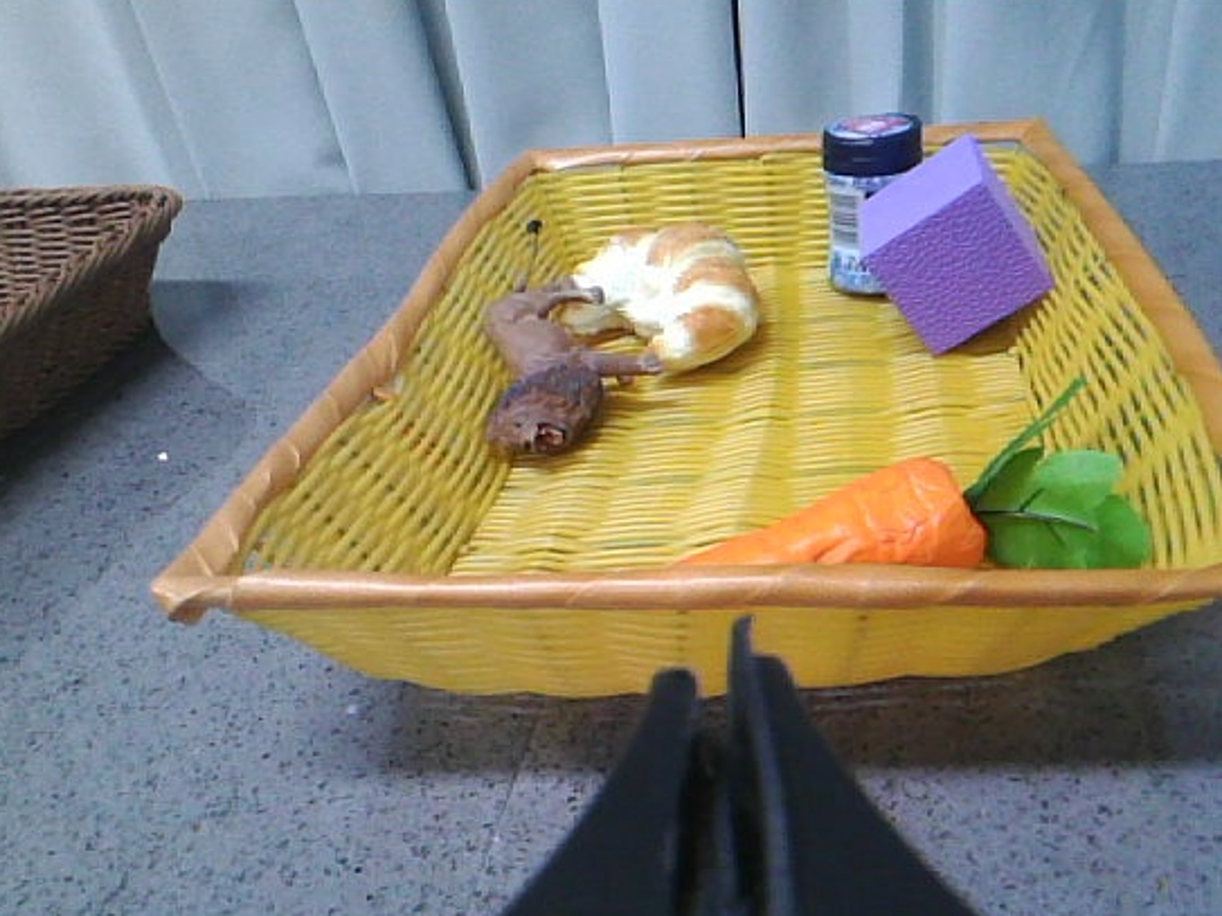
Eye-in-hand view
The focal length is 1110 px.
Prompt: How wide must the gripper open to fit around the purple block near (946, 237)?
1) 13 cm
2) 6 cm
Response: 2)

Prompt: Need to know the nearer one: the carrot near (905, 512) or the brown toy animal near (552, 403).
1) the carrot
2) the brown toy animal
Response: 1)

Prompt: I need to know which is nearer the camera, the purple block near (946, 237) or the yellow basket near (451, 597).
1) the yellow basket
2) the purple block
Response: 1)

